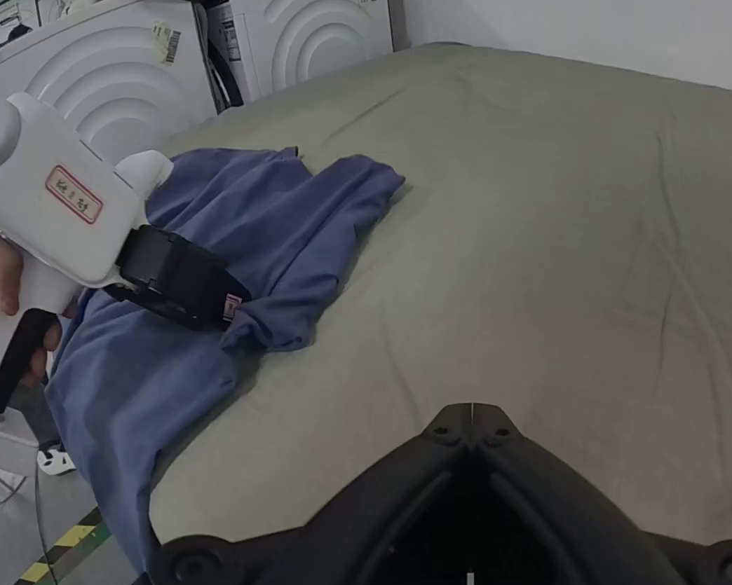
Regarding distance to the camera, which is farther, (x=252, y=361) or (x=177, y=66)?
(x=177, y=66)

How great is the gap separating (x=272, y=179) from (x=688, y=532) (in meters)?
0.462

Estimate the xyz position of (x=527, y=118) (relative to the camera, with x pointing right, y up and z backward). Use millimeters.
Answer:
(214, 238, -475)

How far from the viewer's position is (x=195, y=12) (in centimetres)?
74.8

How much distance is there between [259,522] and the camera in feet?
0.597

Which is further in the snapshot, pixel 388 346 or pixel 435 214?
pixel 435 214

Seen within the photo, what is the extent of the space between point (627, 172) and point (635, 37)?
2.414 ft

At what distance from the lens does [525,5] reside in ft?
2.818

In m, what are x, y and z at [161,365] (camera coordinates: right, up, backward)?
(-0.150, -0.055, -0.271)

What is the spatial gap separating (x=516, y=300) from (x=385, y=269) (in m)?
0.102

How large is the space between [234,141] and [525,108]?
46.5cm

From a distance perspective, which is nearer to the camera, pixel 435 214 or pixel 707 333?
pixel 707 333

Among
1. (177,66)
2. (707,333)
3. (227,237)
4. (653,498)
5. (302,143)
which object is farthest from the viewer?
(177,66)

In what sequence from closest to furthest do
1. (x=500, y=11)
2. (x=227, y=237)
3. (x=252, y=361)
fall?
(x=252, y=361) < (x=227, y=237) < (x=500, y=11)

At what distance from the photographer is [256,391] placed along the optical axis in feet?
0.801

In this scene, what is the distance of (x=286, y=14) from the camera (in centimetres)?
88.0

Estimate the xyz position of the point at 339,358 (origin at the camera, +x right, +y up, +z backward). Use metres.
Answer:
(-0.018, -0.041, -0.251)

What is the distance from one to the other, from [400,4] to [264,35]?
611 mm

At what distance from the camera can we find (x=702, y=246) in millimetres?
233

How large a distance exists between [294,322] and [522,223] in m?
0.197

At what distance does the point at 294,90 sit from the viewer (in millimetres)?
808

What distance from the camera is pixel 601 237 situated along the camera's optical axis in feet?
0.890

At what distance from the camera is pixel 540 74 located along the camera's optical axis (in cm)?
65.6
